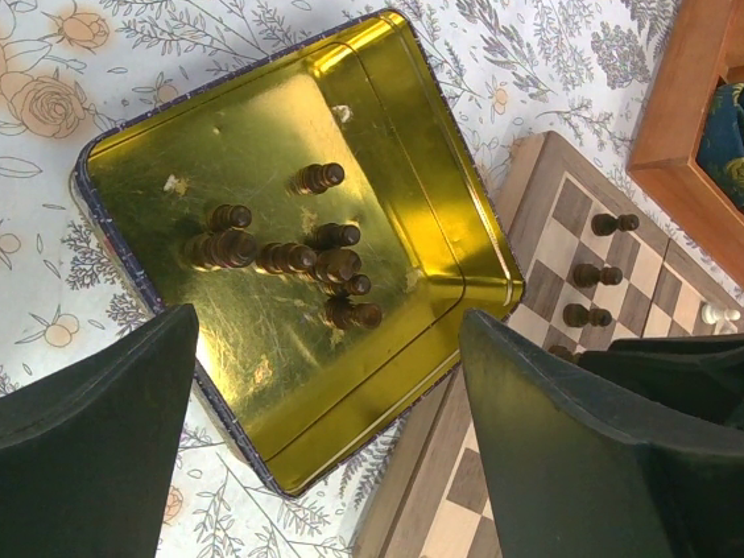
1. Would the gripper have to move left or right to meet the board located at (435, 524)?
Right.
2. Estimate the distance from the fingertips to the floral cloth located at (738, 139). Report lengths in centimetres.
38.6 centimetres.
3. Approach-axis distance from fingertips to the small dark brown wooden chessman located at (579, 317), please. Report lengths in centimetres.
11.8 centimetres.
4. Distance, please: fingertips to the gold tray located at (306, 385). Report lengths in centimetres.
15.5 centimetres.
5. Left or right of the claw is the small dark brown wooden chessman located at (579, 317)?
Right.
